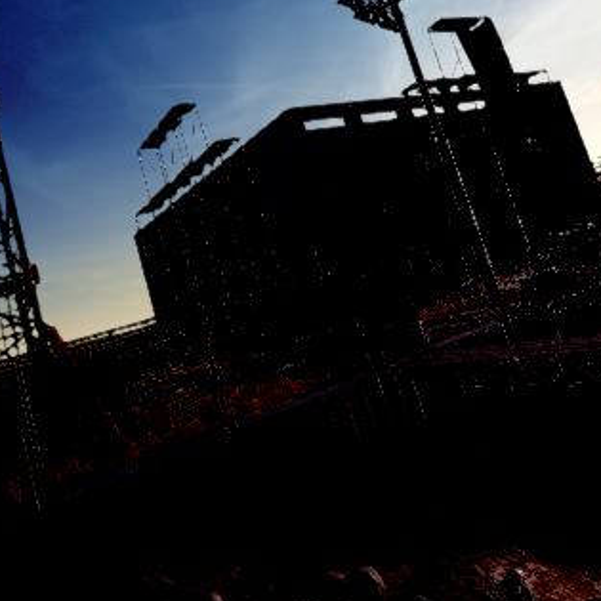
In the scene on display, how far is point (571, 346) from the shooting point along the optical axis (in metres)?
11.6

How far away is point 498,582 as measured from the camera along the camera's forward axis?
13695 millimetres

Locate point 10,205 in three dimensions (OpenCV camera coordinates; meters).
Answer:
(-7.72, -2.60, 15.57)

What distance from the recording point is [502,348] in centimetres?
1350

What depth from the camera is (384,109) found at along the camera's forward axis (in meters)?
34.3

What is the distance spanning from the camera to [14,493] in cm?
1272

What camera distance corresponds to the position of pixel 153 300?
177 ft

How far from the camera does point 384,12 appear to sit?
20.7 m

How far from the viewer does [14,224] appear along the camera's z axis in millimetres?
15559

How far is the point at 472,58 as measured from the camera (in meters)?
35.9
